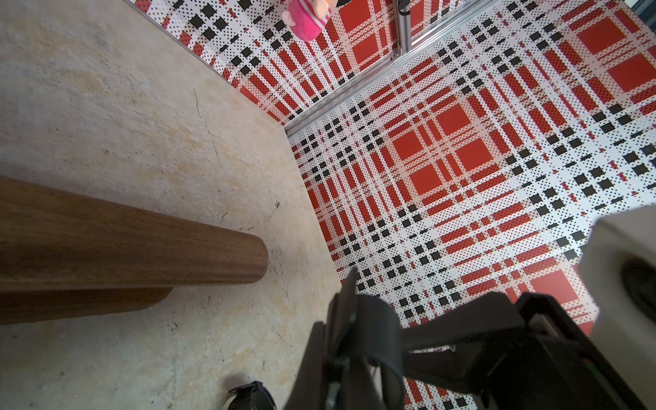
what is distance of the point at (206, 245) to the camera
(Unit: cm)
19.8 cm
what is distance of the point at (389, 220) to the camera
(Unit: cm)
71.6 cm
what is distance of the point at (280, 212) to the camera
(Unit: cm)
51.6 cm
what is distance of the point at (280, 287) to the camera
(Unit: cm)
40.4 cm
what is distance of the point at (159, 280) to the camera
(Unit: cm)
16.0 cm
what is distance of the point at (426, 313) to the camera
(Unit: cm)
65.5 cm
